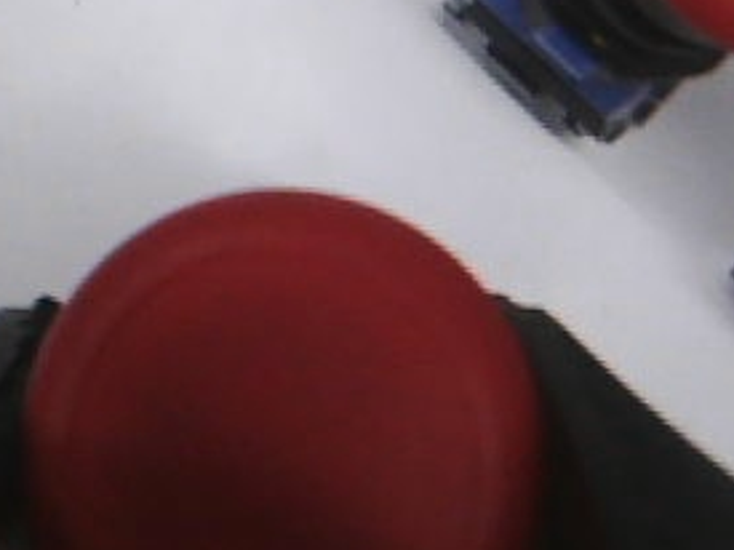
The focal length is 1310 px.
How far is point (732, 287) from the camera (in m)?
0.195
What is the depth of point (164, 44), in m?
0.193
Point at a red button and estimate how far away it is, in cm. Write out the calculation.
Pixel: (284, 441)
Endpoints: (30, 467), (537, 467)
Apparent span = 537 - 30 = 507 px
Actual span ≈ 3.9 cm
Depth = focal length × actual span / apparent span = 1310 × 3.9 / 507 = 10.1 cm
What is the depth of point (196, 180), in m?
0.192
